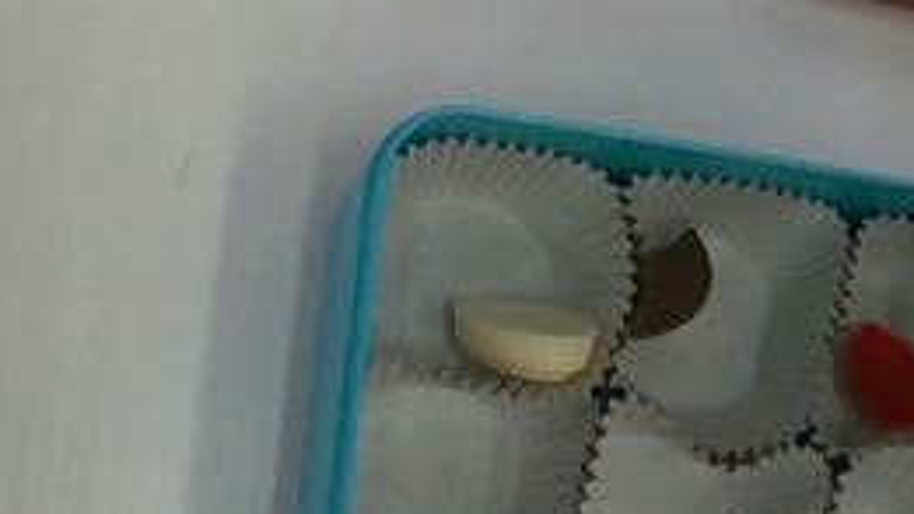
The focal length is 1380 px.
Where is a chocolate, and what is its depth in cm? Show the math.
Pixel: (674, 270)
Endpoints: (667, 331), (681, 234)
Apparent size = sqrt((681 - 667)^2 + (331 - 234)^2) = 98 px
Real size: about 2.6 cm
Depth = focal length * real size / apparent size = 1380 * 2.6 / 98 = 36.6 cm
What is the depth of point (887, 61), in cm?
39.0
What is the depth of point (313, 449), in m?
0.338
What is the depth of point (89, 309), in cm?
34.9
